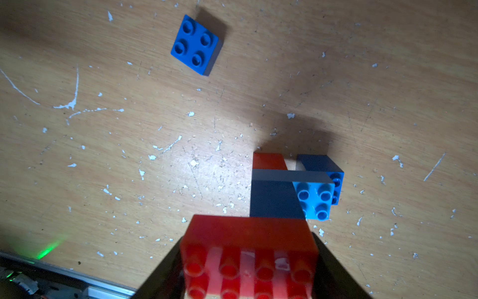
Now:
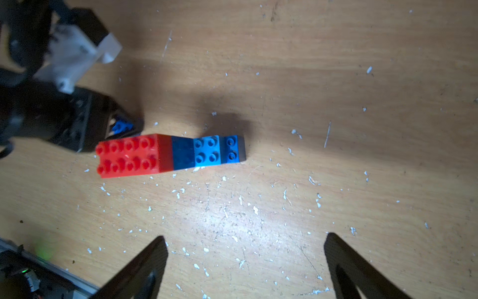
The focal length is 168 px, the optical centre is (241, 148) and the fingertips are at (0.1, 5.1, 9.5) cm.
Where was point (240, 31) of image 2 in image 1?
out of view
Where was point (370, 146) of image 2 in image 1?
[474, 186]
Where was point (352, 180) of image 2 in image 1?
[437, 215]
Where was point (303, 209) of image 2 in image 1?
[374, 235]
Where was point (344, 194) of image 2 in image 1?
[422, 226]
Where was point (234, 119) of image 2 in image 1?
[319, 129]
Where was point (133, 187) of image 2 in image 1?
[156, 195]
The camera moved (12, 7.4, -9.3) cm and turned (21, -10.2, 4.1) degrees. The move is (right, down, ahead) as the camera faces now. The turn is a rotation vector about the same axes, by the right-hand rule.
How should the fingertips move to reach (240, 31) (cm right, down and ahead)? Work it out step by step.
In image 1: out of view, so can't triangulate
Estimated depth ≈ 24.4 cm
Right of the camera ≈ -0.1 cm
Down from the camera ≈ -15.9 cm
Offset = (right, down, depth) − fingertips = (-0.1, -15.9, 24.4) − (0.1, 5.1, 9.5) = (-0.2, -21.0, 14.9) cm
Between the fingers? no
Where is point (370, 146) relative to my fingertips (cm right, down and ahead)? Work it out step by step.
In image 1: (474, 186)
Lens distortion: small
With the camera's turn undone = (474, 186) rotated by (-21, 10.2, -4.1) degrees = (667, 263)
Shift in x = 667 − 370 = 297 px
Pixels from centre = 667 − 241 = 426 px
Depth = (focal length × move right − pixels from centre × move ahead) ÷ shift = (168 × 12 − 426 × (-9.3)) ÷ 297 = (2016 − (-3961.8)) ÷ 297 = 5977.8 ÷ 297 = 20.1 cm
Right of the camera = (x − centre x) × depth ÷ focal length = (370 − 241) × 20.1 ÷ 168 = 15.4 cm
Down from the camera = (y − centre y) × depth ÷ focal length = (146 − 148) × 20.1 ÷ 168 = -0.2 cm
Offset = (right, down, depth) − fingertips = (15.4, -0.2, 20.1) − (0.1, 5.1, 9.5) = (15.3, -5.3, 10.6) cm
Between the fingers? no
